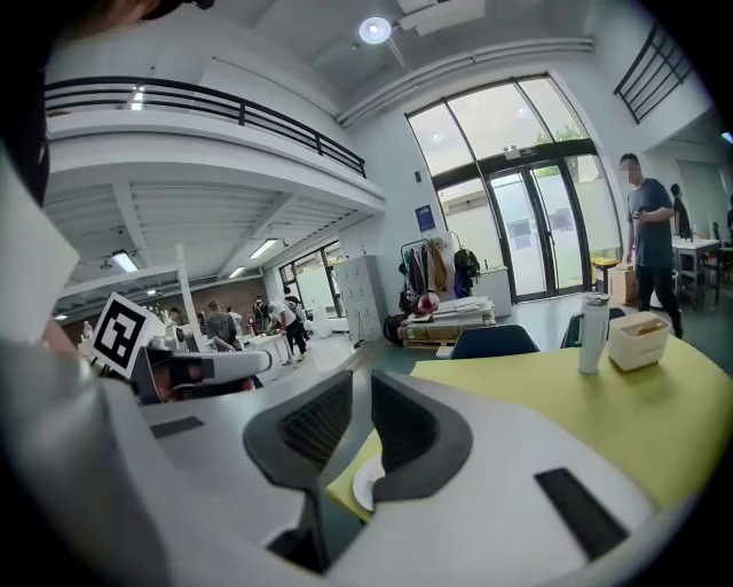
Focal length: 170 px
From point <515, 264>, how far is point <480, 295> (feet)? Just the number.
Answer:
3.3
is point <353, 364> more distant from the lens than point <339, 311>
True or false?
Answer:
false
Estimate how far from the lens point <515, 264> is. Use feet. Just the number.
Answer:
8.2
